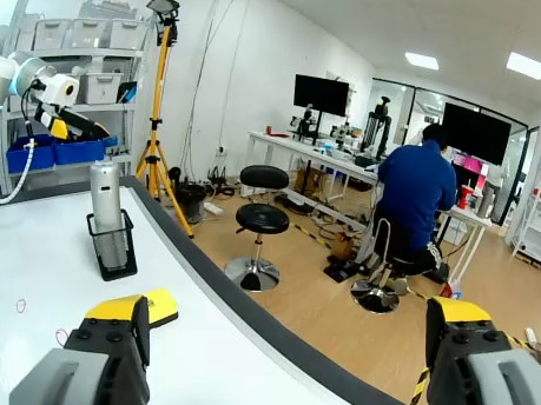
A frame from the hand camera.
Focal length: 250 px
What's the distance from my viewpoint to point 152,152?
179.9 cm

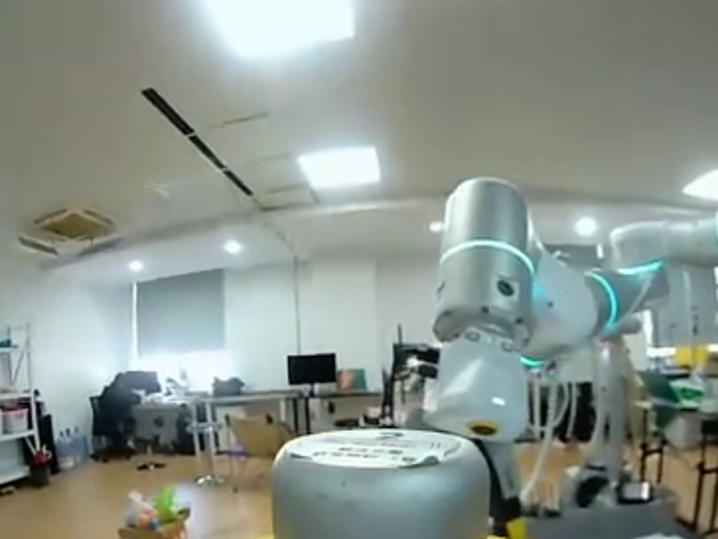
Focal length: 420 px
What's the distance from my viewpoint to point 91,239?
396.2 cm

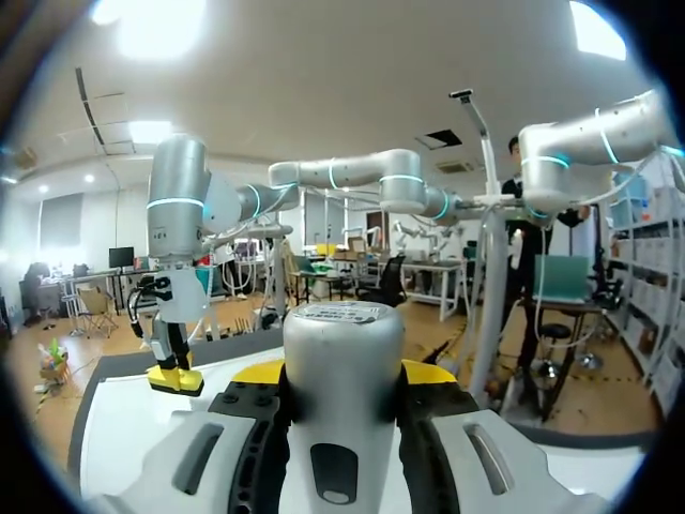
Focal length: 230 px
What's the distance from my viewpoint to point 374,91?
185.3 cm

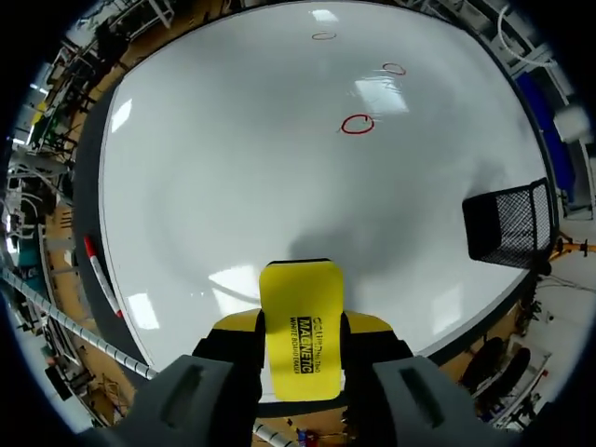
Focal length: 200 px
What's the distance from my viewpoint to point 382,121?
16.6 cm

